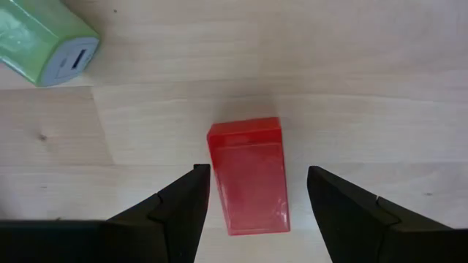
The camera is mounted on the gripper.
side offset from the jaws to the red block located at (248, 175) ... left 0.4 cm
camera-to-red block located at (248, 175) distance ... 11.5 cm
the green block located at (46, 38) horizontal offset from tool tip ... left 8.2 cm
